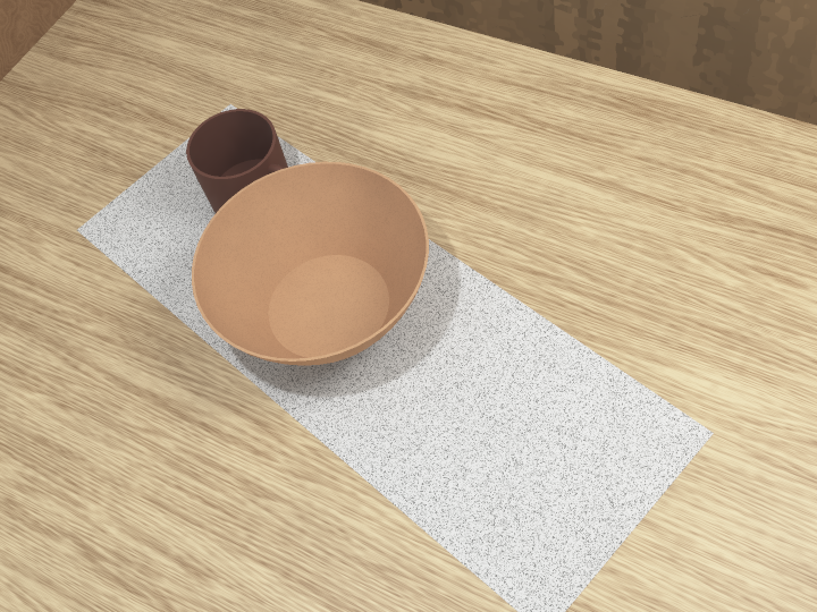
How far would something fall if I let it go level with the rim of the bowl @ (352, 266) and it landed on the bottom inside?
~8.8 cm
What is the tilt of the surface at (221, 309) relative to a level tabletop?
~62°
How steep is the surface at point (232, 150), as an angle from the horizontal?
~89°
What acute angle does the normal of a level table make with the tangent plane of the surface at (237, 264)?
~30°
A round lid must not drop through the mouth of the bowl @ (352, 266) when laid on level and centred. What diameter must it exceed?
~21.8 cm
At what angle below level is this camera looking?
~57°
